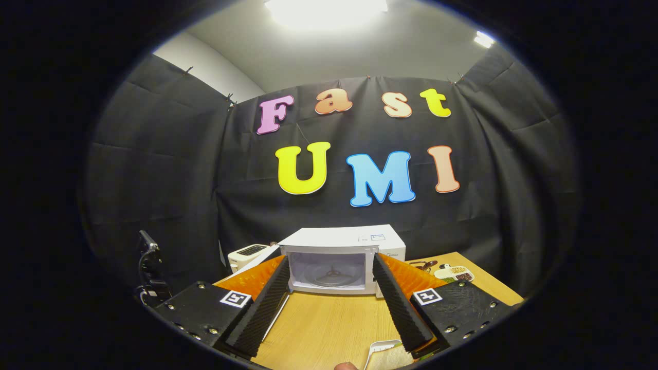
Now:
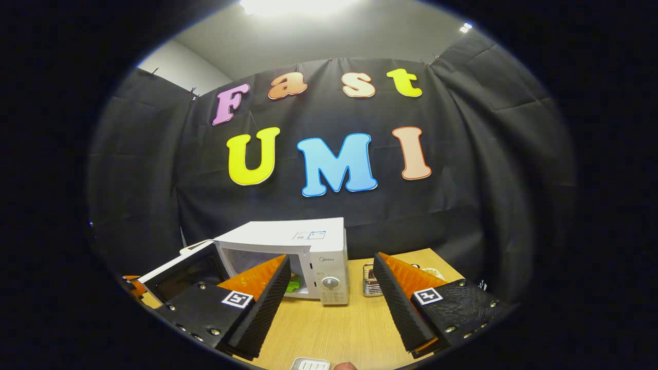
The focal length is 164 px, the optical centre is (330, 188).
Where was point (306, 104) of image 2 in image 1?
[352, 121]
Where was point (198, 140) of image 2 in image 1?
[242, 147]
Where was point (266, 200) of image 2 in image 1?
[314, 209]
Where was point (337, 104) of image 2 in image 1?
[380, 122]
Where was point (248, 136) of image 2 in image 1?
[298, 148]
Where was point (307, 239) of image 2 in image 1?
[371, 240]
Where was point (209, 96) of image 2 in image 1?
[250, 105]
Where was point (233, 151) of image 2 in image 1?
[283, 162]
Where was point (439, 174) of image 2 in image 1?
[465, 187]
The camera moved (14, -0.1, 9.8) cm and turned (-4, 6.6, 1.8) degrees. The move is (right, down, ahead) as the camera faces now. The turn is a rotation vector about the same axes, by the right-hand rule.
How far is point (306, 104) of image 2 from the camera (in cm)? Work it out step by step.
In image 1: (352, 121)
Lens distortion: too large to triangulate
Estimated depth ≈ 76.2 cm
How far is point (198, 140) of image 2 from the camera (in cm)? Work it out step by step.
In image 1: (242, 147)
Lens distortion: too large to triangulate
Estimated depth ≈ 76.4 cm
